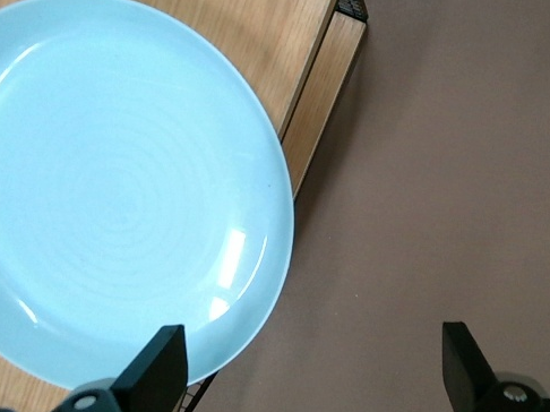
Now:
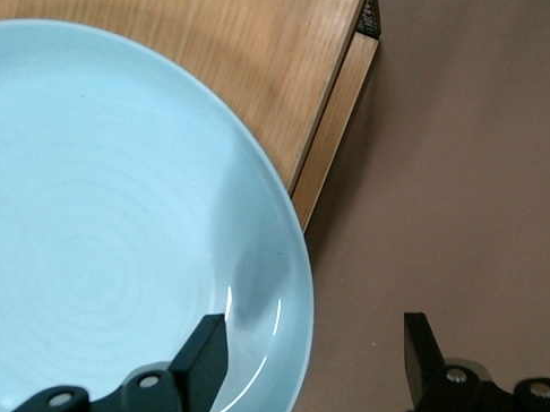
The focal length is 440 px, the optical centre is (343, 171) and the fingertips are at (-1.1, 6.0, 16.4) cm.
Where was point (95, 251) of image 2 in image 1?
[121, 183]
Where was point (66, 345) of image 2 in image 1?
[97, 259]
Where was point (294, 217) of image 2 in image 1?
[282, 157]
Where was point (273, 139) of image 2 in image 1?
[266, 94]
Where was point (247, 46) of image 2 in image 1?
[247, 19]
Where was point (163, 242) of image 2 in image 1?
[177, 177]
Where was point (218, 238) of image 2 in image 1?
[221, 174]
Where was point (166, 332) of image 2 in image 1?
[178, 247]
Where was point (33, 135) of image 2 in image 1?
[74, 86]
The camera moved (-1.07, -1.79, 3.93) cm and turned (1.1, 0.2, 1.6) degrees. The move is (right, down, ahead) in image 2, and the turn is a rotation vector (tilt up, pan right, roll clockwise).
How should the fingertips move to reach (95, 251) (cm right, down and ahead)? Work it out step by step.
In image 1: (121, 183)
Lens distortion: small
Without the rotation = (121, 183) rotated by (-1.1, -0.2, -1.6) degrees = (119, 198)
Disparity in y = 198 - 251 = -53 px
Pixels from centre = 198 - 171 = 27 px
Depth = (focal length * move down - pixels from centre * move ahead) / disparity = (440 * (-1.79) - 27 * 3.93) / (-53) = (-787.6 - 106.11) / (-53) = -893.71 / (-53) = 16.9 cm
Right of the camera = (x - centre x) * depth / focal length = (95 - 343) * 16.9 / 440 = -9.5 cm
Down from the camera = (y - centre y) * depth / focal length = (251 - 171) * 16.9 / 440 = 3.1 cm
From the fingertips = (right, down, depth) - fingertips = (-9.5, 3.1, 16.9) - (-1.1, 6.0, 16.4) = (-8.4, -2.9, 0.5) cm
Would the fingertips close on that exact spot? no
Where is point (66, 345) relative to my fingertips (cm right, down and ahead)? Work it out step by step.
In image 1: (97, 259)
Lens distortion: small
Without the rotation = (97, 259) rotated by (-1.1, -0.2, -1.6) degrees = (97, 275)
Disparity in y = 275 - 345 = -70 px
Pixels from centre = 275 - 171 = 104 px
Depth = (focal length * move down - pixels from centre * move ahead) / disparity = (440 * (-1.79) - 104 * 3.93) / (-70) = (-787.6 - 408.72) / (-70) = -1196.32 / (-70) = 17.1 cm
Right of the camera ≈ -10.9 cm
Down from the camera ≈ 6.9 cm
From the fingertips = (right, down, depth) - fingertips = (-10.9, 6.9, 17.1) - (-1.1, 6.0, 16.4) = (-9.8, 0.9, 0.7) cm
Would the fingertips close on that exact spot? no
